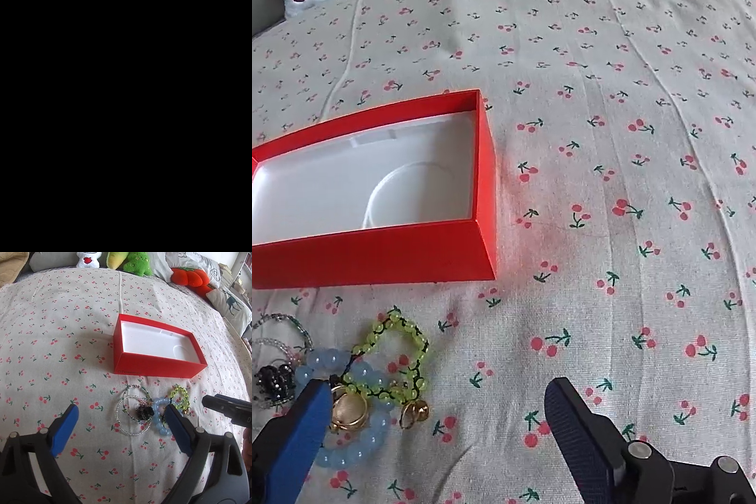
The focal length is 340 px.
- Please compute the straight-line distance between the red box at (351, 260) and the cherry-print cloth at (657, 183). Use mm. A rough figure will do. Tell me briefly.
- approx 183 millimeters
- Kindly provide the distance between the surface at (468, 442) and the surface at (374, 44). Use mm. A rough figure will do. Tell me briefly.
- Roughly 389 millimeters.
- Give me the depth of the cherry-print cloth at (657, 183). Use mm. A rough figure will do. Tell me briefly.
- Around 192 millimeters.
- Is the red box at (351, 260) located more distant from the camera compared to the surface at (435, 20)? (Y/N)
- N.
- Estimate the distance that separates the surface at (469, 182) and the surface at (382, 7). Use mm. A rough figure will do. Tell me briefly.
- 335 millimeters or so.
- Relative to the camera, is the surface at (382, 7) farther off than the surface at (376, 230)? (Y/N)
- Y.
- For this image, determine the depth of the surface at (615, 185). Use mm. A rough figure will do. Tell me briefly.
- About 196 millimeters from the camera.
